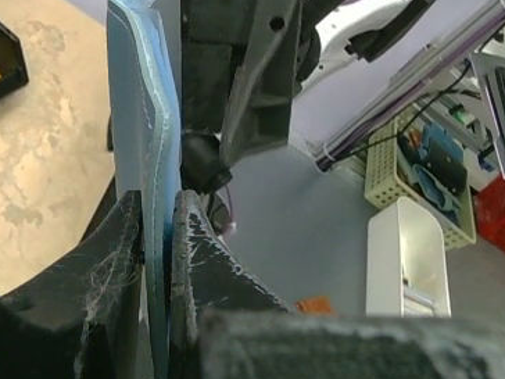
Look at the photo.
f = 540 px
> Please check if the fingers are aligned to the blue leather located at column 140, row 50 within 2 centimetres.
no
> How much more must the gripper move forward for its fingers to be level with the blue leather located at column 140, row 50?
Something like 16 millimetres.
